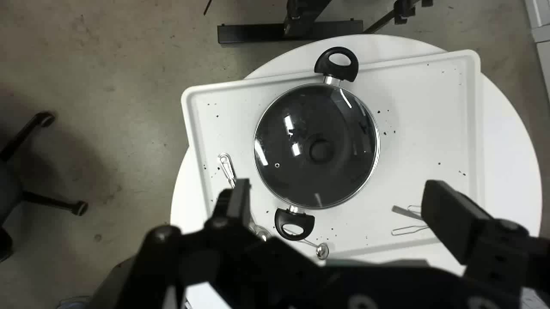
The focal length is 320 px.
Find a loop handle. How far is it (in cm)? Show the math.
Location: (296, 219)
Opposite edges: (274, 222), (312, 230)
Span in the image = sqrt((312 - 274)^2 + (230 - 222)^2) = 39 px
Real span: about 8.1 cm
Distance = focal length * real span / span in the image = 320 * 8.1 / 39 = 66.5 cm
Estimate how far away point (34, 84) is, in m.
1.458
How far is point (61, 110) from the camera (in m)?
1.482
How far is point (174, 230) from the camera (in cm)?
10.9
